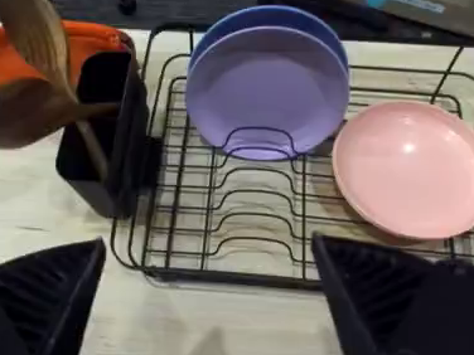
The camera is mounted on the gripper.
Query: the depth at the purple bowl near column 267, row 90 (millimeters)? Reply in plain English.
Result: The z-distance from the camera to the purple bowl near column 267, row 90 is 505 mm.
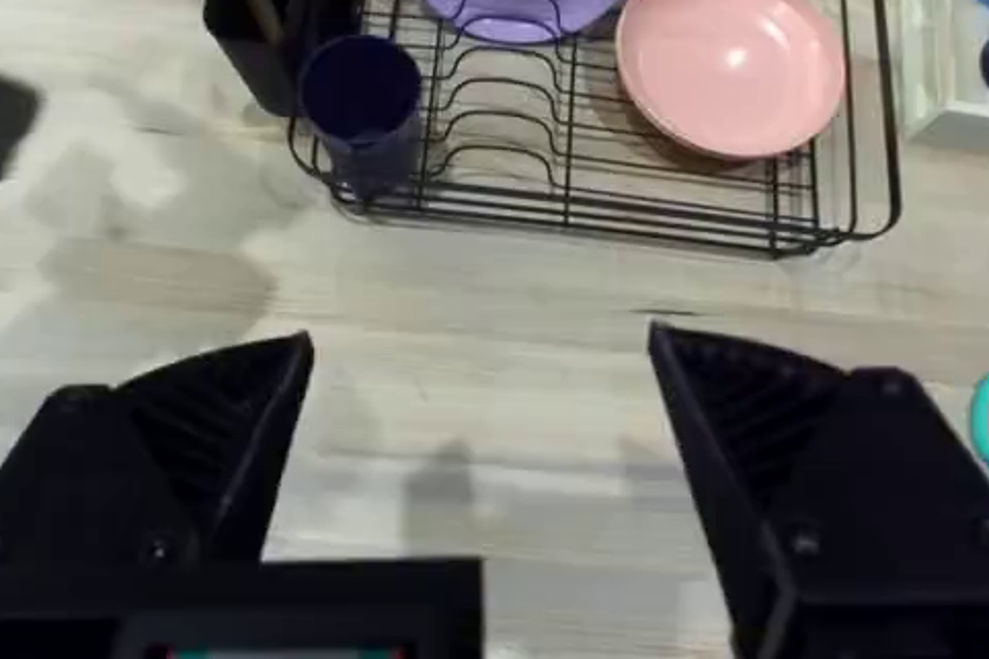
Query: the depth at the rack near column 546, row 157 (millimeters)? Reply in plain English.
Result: The z-distance from the camera to the rack near column 546, row 157 is 581 mm.
